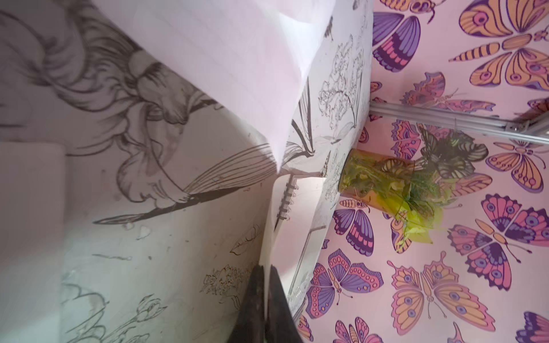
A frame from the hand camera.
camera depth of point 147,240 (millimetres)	105
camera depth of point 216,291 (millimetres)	178
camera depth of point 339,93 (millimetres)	321
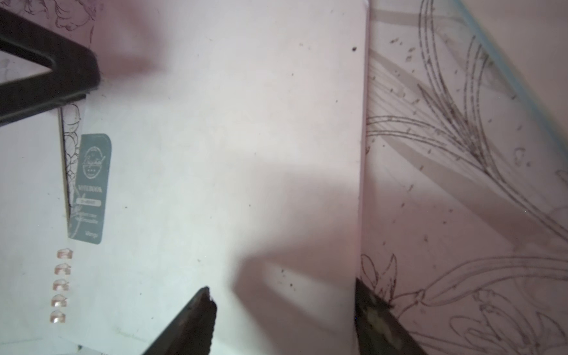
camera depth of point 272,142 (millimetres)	107
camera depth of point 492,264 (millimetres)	86
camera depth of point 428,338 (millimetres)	91
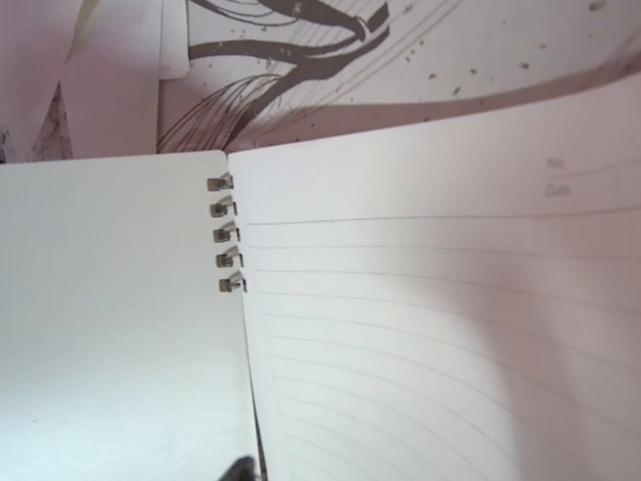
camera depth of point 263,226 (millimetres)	179
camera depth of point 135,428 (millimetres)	193
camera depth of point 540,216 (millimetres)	99
